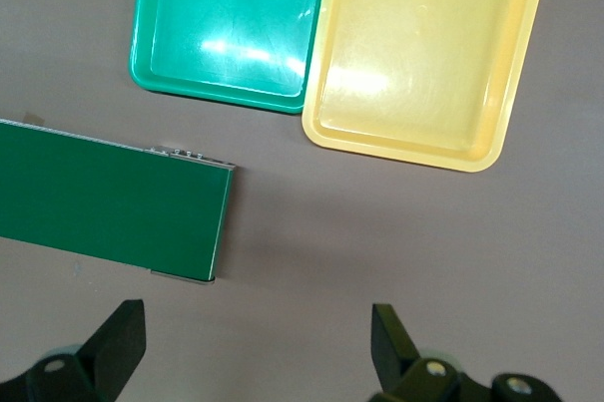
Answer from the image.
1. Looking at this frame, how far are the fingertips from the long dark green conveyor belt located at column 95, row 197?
Looks like 0.400 m.
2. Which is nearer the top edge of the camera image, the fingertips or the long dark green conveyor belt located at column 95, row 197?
The long dark green conveyor belt located at column 95, row 197 is nearer the top of the camera image than the fingertips.
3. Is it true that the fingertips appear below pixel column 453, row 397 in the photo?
No.
